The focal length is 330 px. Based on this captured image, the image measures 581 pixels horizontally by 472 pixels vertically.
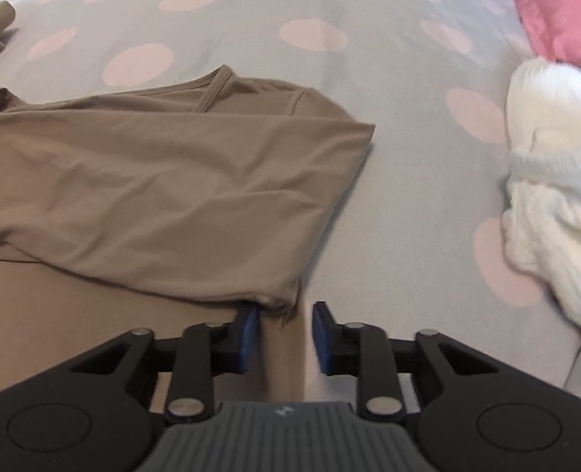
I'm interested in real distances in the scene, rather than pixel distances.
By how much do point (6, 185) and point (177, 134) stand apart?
0.15m

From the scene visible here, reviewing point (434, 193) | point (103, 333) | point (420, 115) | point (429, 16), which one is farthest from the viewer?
point (429, 16)

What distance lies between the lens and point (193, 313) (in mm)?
169

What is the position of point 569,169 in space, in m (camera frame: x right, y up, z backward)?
(0.195, 0.045, -0.171)

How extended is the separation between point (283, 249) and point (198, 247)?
4.5 centimetres

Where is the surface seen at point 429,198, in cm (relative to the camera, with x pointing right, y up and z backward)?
(10.1, 2.7, -22.8)

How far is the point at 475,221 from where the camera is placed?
0.730ft

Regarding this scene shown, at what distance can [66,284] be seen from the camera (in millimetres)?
176

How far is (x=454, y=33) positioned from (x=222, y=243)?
41.7cm

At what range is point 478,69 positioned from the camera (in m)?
0.32

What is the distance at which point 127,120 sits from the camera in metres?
0.22

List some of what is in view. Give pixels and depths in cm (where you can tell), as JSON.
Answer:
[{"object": "crumpled white garment", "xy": [570, 187], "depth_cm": 18.2}, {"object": "pink pillow", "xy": [570, 12]}]

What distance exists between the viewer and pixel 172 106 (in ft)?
0.80

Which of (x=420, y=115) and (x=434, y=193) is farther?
(x=420, y=115)

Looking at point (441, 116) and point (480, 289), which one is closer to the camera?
point (480, 289)

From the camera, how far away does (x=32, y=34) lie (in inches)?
12.78

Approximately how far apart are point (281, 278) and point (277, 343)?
1.56 inches

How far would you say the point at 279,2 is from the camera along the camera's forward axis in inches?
13.85
